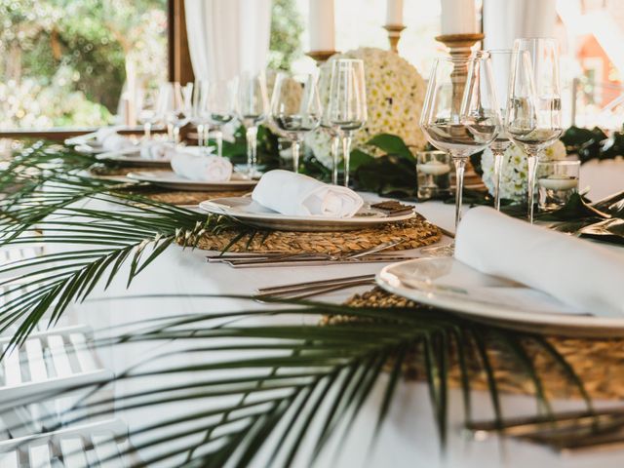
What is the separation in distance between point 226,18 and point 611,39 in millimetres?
3000

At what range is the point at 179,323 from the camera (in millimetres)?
543

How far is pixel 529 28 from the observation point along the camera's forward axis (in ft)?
10.4

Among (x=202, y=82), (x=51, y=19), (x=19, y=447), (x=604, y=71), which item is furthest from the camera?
(x=604, y=71)

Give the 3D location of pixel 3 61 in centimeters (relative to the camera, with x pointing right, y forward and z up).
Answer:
(-313, 810, 175)

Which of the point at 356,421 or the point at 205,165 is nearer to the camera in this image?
the point at 356,421

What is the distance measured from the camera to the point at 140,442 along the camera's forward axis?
2.87 ft

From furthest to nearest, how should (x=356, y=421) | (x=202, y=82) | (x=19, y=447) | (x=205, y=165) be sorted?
1. (x=202, y=82)
2. (x=205, y=165)
3. (x=19, y=447)
4. (x=356, y=421)

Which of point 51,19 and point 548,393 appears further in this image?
point 51,19

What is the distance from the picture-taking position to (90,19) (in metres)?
8.43

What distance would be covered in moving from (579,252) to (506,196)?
2.70 ft

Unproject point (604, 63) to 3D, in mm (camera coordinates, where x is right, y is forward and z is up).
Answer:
(3931, 10719, 2283)

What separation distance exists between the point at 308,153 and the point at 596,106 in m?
7.85

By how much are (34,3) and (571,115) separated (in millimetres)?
5783

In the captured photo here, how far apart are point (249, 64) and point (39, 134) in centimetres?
146

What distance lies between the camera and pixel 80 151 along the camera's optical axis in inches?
95.8

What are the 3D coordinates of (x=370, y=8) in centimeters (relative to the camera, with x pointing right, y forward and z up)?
(64, 869, 245)

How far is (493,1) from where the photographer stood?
3232mm

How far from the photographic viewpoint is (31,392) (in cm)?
114

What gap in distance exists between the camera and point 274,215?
1.06 m

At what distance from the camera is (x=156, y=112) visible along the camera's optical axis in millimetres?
2896

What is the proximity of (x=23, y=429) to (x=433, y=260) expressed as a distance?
2.48ft

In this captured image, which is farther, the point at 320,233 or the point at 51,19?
the point at 51,19
